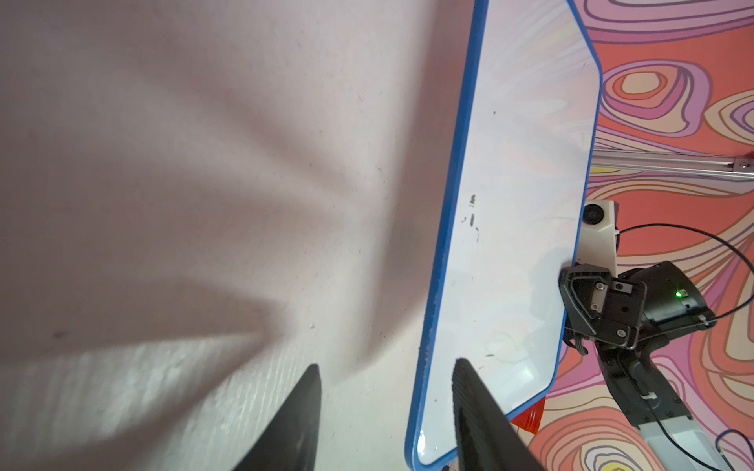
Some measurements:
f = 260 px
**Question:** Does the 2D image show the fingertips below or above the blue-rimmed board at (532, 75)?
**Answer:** Below

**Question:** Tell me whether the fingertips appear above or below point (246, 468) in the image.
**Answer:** Above

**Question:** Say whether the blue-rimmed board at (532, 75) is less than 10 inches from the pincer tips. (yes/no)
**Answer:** Yes

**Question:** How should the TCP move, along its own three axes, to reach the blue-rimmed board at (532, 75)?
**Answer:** Right 3.6 inches; up 3.7 inches; forward 4.7 inches

